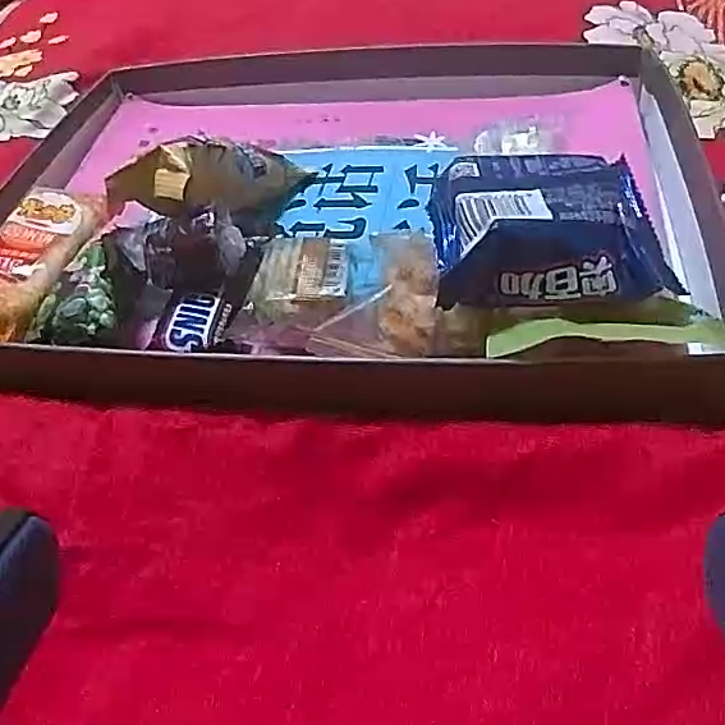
Reading the photo left to right like a line of English text, do you come to the shallow dark box at pixel (684, 386) before or after the photo's centre?
[A] after [B] before
-> [A]
If the blue pack at pixel (527, 230) is the target, which direction of camera turn would correct the aim, right or left?
[A] right [B] left
-> [A]
